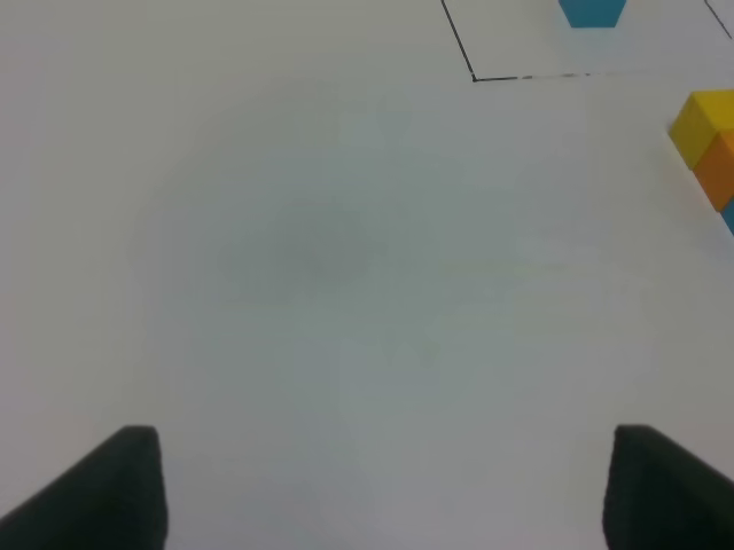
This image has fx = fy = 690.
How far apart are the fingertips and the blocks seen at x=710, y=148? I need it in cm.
42.5 centimetres
